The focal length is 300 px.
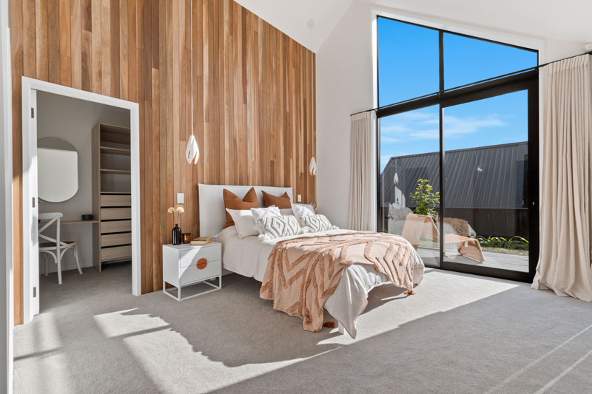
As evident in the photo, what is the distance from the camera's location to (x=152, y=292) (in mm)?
3354

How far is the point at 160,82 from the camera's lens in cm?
349

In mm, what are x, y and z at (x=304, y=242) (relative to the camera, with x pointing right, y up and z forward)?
(84, -444, 2910)

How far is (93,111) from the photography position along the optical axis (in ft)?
15.4

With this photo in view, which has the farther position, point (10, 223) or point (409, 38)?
point (409, 38)

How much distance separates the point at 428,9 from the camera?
413 centimetres

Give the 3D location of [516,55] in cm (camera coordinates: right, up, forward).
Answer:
(277, 178, 372)

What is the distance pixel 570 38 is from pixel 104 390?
515cm

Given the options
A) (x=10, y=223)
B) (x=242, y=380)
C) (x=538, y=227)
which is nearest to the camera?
(x=10, y=223)

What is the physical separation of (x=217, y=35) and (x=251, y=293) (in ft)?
11.3

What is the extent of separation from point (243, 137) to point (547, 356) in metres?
3.99

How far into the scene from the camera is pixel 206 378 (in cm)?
176

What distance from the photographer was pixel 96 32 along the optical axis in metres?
2.97

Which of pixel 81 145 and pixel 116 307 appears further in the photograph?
pixel 81 145

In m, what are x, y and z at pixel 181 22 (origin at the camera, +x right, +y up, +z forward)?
(-1.42, 2.16, 3.67)

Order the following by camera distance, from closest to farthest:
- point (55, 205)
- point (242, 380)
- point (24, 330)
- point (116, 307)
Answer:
point (242, 380)
point (24, 330)
point (116, 307)
point (55, 205)

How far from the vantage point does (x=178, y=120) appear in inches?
143

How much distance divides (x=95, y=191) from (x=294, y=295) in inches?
143

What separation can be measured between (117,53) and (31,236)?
1.98m

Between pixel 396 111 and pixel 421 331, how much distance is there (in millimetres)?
3517

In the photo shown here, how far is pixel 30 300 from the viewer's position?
2.54m

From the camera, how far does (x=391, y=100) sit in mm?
4840

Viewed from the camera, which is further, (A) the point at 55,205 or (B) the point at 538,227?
(A) the point at 55,205
